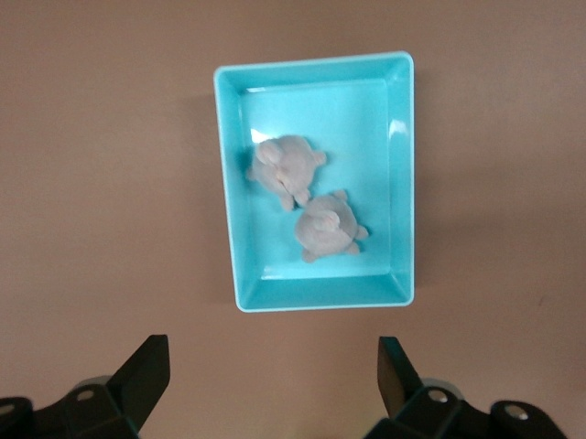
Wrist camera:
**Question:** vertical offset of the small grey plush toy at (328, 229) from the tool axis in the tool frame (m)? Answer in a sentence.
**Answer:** Nudge it 0.027 meters up.

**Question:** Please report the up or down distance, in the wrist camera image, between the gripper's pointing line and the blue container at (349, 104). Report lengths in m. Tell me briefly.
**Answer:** Target offset 0.207 meters up.

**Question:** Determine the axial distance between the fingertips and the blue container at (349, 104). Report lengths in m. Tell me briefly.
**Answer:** 0.386 meters.

